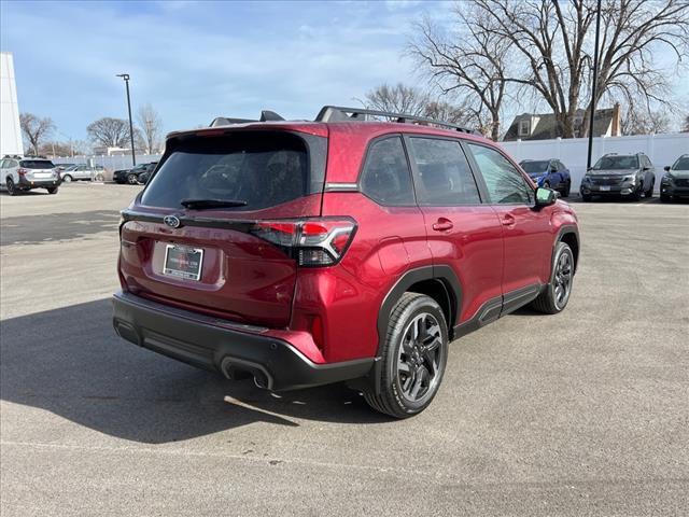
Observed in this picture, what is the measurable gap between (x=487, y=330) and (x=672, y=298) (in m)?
2.47

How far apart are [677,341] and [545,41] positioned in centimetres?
3925

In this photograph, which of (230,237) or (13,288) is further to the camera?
(13,288)

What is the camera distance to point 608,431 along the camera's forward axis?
10.7ft

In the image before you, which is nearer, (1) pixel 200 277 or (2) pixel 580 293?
(1) pixel 200 277

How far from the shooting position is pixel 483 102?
41938 mm

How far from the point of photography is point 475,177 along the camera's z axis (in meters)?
4.20

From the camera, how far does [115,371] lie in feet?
14.6

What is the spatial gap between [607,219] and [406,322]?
13.3m

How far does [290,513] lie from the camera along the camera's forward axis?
8.57 feet

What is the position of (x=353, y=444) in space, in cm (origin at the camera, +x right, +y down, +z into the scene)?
(5, 110, 323)

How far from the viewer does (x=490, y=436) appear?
3262 mm

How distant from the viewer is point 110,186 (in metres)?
41.2

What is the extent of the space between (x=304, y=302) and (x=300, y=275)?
0.14 metres

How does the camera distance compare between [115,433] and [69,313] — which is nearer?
[115,433]

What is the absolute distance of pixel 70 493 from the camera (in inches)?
112

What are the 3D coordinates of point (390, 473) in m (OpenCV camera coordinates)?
(0.24, 1.15, 2.92)

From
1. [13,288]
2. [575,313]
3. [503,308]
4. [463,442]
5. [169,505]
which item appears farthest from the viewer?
[13,288]

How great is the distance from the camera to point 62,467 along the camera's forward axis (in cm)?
309

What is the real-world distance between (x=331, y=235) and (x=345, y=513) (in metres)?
1.35

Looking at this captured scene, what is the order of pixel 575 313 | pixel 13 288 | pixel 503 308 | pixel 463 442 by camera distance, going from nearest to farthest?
1. pixel 463 442
2. pixel 503 308
3. pixel 575 313
4. pixel 13 288

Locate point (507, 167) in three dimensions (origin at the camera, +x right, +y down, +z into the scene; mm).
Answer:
(1426, -796, 4781)

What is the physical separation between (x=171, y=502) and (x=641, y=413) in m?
2.87
